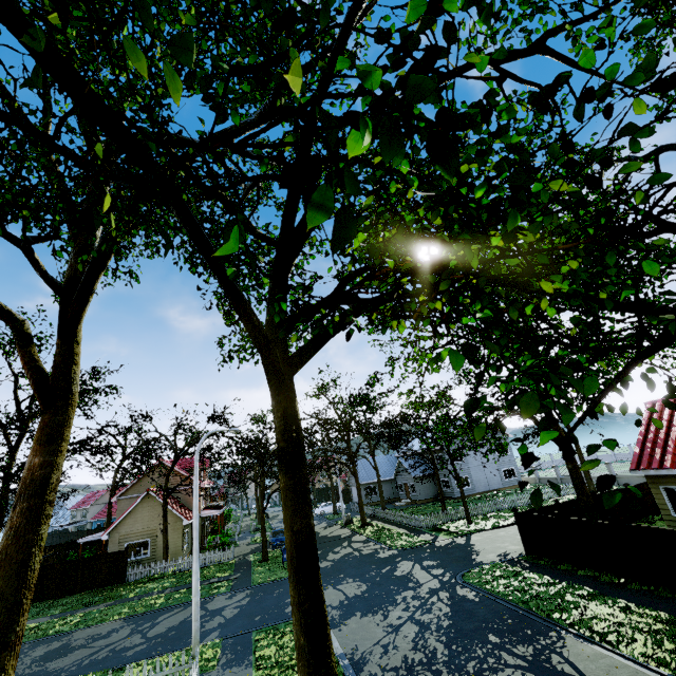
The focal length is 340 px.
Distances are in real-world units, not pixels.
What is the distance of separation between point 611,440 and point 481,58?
9.92 feet

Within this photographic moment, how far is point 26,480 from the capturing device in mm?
10133

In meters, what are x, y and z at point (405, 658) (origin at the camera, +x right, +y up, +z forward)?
(2.15, -10.28, 10.84)

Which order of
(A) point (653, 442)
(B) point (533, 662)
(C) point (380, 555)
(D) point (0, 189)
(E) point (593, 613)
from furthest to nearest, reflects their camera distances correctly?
(C) point (380, 555) > (A) point (653, 442) > (E) point (593, 613) > (B) point (533, 662) > (D) point (0, 189)

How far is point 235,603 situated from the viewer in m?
18.4

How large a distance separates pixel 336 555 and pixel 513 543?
12.4 metres

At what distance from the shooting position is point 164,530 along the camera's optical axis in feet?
93.7

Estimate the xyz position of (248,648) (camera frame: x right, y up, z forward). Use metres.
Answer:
(-3.47, -12.05, 13.13)

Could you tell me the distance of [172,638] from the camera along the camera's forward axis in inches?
599

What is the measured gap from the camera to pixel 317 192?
1.42m

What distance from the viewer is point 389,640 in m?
12.1

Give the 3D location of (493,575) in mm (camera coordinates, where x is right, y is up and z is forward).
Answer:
(7598, -11565, 16484)

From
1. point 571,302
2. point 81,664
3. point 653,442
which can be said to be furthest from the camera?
point 653,442

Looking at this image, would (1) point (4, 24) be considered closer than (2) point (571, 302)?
Yes

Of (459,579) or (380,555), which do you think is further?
(380,555)

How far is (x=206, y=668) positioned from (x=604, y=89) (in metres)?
17.9

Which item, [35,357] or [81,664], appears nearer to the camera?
[35,357]

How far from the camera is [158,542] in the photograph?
30391 mm

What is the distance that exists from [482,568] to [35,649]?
2256cm

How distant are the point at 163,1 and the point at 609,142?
7893 millimetres

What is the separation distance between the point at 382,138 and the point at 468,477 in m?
47.3

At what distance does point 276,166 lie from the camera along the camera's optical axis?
25.8 m

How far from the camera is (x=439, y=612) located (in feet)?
44.7
